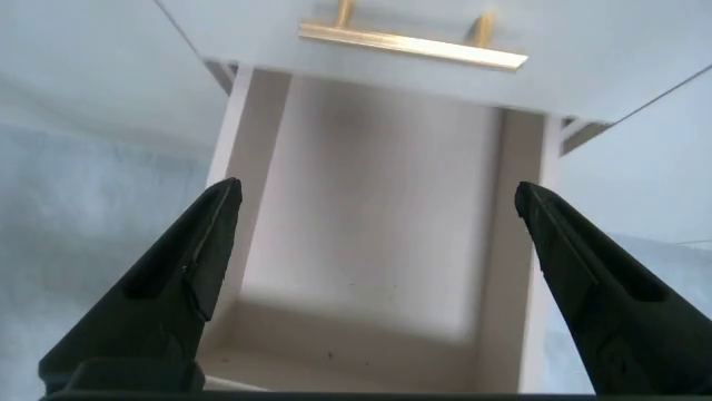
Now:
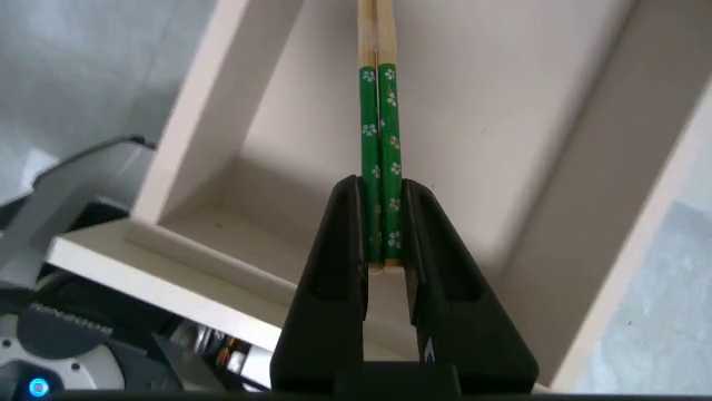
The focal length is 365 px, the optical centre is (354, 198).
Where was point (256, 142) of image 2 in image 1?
[254, 284]
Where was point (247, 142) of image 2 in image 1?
[244, 285]
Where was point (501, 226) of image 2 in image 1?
[467, 309]
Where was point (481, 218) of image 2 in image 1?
[448, 306]
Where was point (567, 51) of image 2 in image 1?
[469, 160]
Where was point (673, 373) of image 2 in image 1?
out of view
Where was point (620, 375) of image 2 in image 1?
out of view
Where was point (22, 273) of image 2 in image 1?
out of view
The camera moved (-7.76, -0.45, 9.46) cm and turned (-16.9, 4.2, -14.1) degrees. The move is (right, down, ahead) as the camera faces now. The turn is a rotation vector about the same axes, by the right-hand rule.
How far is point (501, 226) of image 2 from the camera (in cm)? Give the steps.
Same point in image 1: (467, 309)
Lens distortion: small
Corrected for the turn = (467, 309) rotated by (16.9, -4.2, 14.1) degrees = (418, 217)
Parallax in x = 418 - 501 = -83 px
Pixels from centre = 418 - 354 = 64 px
Depth = (focal length · move right - pixels from centre · move ahead) / parallax = (365 · (-7.76) - 64 · 9.46) / (-83) = (-2832.4 - 605.44) / (-83) = -3437.84 / (-83) = 41.4 cm
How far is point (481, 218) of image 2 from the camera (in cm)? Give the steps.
Same point in image 1: (448, 306)
Lens distortion: small
Corrected for the turn = (448, 306) rotated by (16.9, -4.2, 14.1) degrees = (402, 211)
Parallax in x = 402 - 481 = -79 px
Pixels from centre = 402 - 354 = 48 px
Depth = (focal length · move right - pixels from centre · move ahead) / parallax = (365 · (-7.76) - 48 · 9.46) / (-79) = (-2832.4 - 454.08) / (-79) = -3286.48 / (-79) = 41.6 cm
